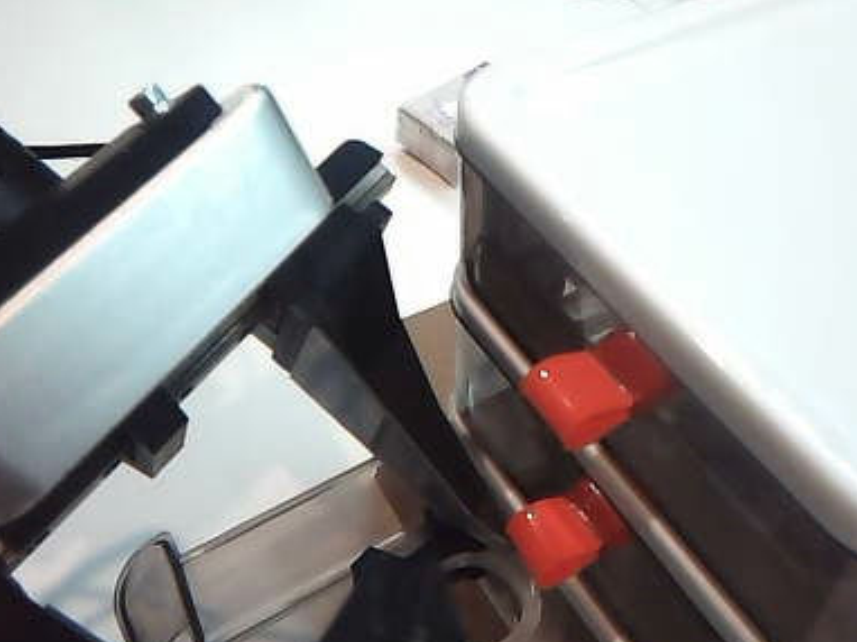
Compute the distance along the gripper's forward axis from the finger tips to the tape at (x=496, y=595). Answer in a sentence.
The forward distance from the fingertips along the gripper's pointing direction to the tape at (x=496, y=595) is 12 cm.
